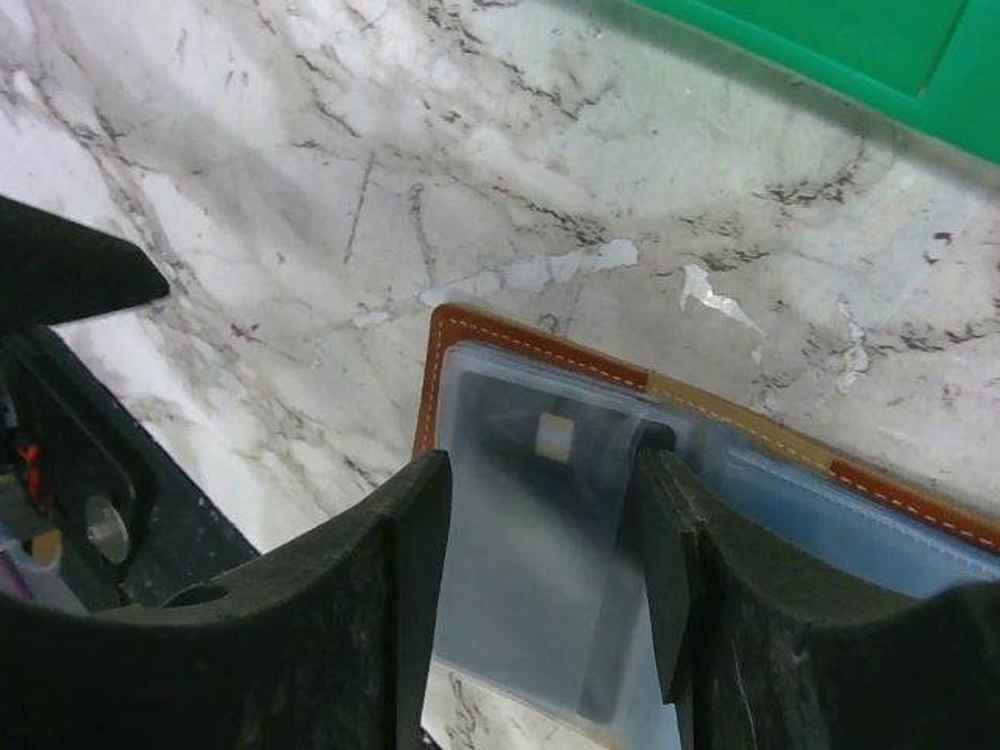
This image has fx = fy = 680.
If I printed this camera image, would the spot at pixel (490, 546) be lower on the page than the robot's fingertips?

Yes.

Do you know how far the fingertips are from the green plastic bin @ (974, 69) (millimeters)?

~104mm.

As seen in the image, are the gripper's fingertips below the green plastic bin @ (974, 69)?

Yes.

